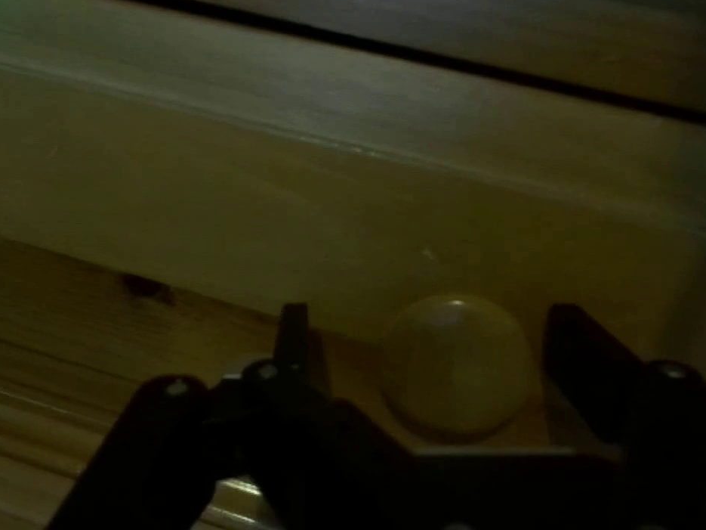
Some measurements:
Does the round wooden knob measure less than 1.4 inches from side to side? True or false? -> false
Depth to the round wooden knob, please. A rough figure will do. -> around 7 inches
